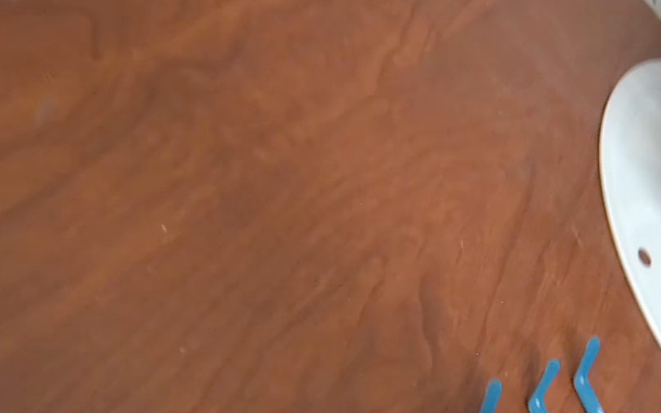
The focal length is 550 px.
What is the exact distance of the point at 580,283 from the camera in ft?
0.84

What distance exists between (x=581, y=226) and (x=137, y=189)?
208 millimetres

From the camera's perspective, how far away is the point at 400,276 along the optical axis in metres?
0.23

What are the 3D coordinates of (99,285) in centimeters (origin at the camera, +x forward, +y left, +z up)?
(19.0, 6.9, -2.5)

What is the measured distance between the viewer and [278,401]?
0.19 meters

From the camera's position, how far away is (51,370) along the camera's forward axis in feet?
0.57

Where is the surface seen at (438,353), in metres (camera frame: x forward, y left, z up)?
(0.213, -0.043, -0.056)

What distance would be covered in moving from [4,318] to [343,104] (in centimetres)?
14.5

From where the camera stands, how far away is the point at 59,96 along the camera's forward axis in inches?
8.57

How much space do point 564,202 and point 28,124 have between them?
0.756 ft

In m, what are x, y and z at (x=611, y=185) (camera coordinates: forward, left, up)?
(0.296, -0.163, 0.012)

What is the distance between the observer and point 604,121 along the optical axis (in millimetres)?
318

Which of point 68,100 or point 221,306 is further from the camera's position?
point 68,100

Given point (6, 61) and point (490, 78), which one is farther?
point (490, 78)

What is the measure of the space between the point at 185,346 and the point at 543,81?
0.798 ft

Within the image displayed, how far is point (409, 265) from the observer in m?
0.23

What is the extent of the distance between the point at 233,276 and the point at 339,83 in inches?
4.04

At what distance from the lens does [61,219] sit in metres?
0.20

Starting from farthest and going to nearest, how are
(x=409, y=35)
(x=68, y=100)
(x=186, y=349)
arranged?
1. (x=409, y=35)
2. (x=68, y=100)
3. (x=186, y=349)

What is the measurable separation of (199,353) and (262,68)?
119mm

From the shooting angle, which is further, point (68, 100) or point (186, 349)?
point (68, 100)

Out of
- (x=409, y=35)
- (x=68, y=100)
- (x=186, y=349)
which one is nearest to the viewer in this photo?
(x=186, y=349)

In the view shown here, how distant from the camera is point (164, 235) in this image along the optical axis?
0.20 metres
